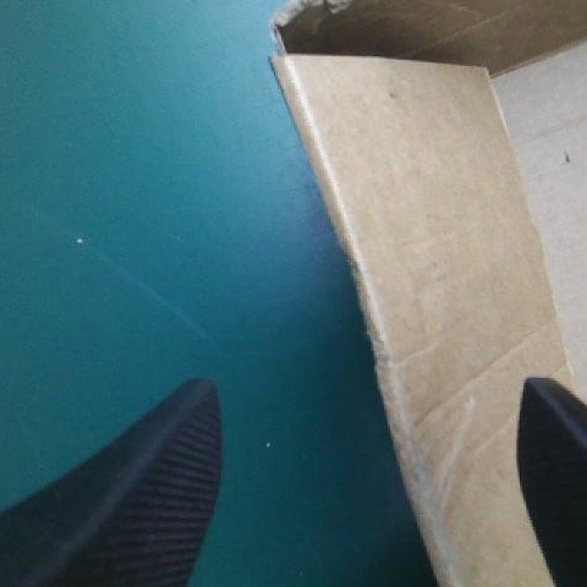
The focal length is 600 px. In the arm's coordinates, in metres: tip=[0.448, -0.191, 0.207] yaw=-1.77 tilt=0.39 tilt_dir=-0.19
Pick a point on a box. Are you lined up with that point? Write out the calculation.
Box: pixel (579, 247)
Spot straight below the gripper: (375, 348)
Gap right in the picture ≈ 0.083 m
Gap up in the picture ≈ 0.038 m
Picture right, in the arm's axes = (cos(yaw), sin(yaw)) = (cos(-1.77), sin(-1.77)) = (-0.198, -0.980)
Picture up, in the arm's axes = (-sin(yaw), cos(yaw)) = (0.980, -0.198)
Move = gap right × picture right + gap up × picture up = 0.083 × (-0.198, -0.980) + 0.038 × (0.980, -0.198) = (0.021, -0.089) m
Goal = tip + move = (0.448, -0.191) + (0.021, -0.089) = (0.469, -0.280) m
Distance to move = √(0.021² + (-0.089)²) = 0.091 m
Lined up (within 0.02 m)? 0.091 ≥ 0.02, so no
